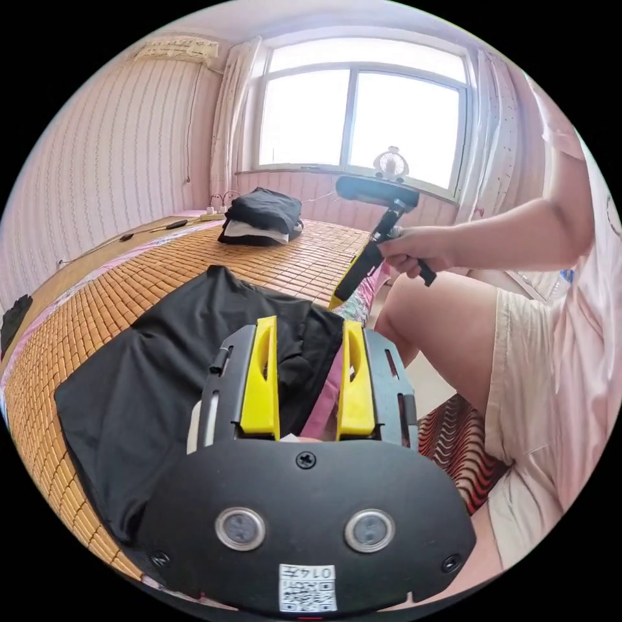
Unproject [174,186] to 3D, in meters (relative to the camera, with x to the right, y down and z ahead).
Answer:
(-1.680, -1.572, 1.469)

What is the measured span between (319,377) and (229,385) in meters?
0.21

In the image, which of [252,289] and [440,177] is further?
[440,177]

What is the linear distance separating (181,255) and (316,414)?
2.504 ft

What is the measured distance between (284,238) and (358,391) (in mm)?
734

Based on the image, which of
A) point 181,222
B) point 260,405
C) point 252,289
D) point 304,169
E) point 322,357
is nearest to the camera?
point 260,405

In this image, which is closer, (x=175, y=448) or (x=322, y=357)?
(x=175, y=448)

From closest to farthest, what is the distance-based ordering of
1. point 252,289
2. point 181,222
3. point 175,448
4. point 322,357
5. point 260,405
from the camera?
point 260,405
point 175,448
point 322,357
point 252,289
point 181,222

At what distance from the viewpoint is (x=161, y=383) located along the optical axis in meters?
0.20

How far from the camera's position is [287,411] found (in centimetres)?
22.1

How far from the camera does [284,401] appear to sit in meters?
0.23

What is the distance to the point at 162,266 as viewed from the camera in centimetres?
52.0

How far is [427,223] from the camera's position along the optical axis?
1394mm

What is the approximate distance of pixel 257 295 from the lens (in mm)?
391

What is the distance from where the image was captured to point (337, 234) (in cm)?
96.2

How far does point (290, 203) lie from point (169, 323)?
0.76m

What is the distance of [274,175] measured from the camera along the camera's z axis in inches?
67.27

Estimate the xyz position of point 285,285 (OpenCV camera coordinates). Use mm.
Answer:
(-73, -82, 473)

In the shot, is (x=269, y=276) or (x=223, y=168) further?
(x=223, y=168)

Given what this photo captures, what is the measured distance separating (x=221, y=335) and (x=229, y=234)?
586 mm

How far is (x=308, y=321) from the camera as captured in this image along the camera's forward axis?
13.96 inches

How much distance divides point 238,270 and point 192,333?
285 mm

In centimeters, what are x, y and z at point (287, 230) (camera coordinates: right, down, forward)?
(-10.1, -34.9, 68.5)
